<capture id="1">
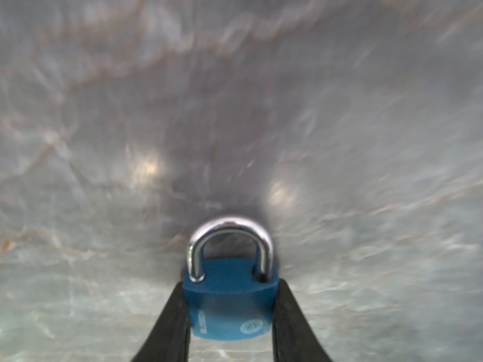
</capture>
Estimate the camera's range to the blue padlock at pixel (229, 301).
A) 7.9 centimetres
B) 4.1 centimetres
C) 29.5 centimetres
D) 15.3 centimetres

A

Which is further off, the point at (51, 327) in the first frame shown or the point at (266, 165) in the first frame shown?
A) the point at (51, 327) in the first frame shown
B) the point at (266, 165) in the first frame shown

A

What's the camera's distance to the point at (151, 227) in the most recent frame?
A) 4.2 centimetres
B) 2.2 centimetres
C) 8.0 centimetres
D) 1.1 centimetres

C

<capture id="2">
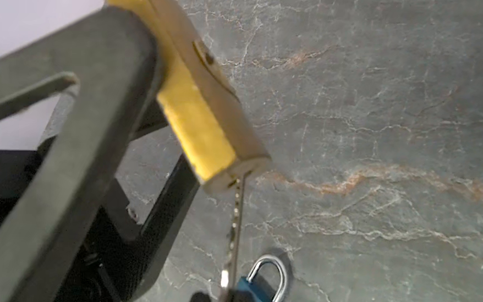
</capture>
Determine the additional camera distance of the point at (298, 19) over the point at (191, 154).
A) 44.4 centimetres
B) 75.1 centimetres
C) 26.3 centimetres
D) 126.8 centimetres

C

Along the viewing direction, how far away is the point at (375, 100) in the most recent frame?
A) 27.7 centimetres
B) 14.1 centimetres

A

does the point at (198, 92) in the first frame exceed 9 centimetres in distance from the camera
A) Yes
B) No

B

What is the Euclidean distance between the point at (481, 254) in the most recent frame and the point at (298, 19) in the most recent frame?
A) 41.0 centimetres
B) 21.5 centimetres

B

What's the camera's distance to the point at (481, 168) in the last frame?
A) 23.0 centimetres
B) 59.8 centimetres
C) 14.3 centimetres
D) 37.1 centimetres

A

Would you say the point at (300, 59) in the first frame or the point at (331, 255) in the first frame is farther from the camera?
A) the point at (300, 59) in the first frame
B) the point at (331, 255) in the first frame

B

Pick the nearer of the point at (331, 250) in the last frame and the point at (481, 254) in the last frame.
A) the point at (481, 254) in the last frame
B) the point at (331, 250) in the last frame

A

